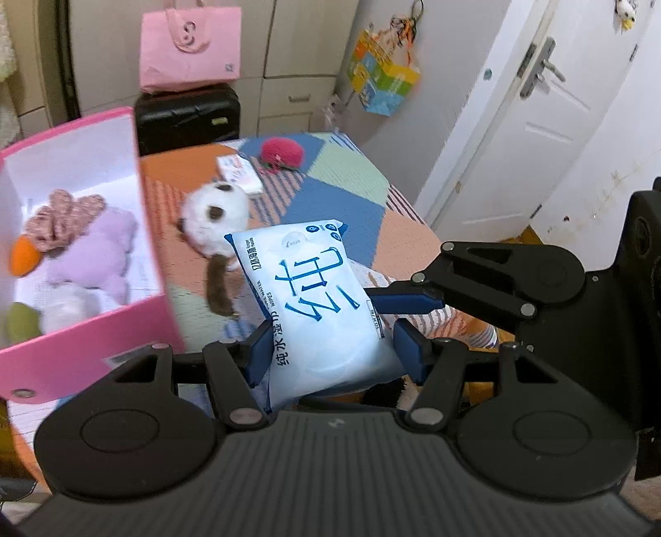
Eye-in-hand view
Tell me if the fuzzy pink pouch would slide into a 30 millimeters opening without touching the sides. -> No
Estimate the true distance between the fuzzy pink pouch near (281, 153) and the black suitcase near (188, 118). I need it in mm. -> 571
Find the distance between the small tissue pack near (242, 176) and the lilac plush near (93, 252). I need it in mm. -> 212
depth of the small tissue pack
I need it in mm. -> 382
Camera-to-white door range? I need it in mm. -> 811
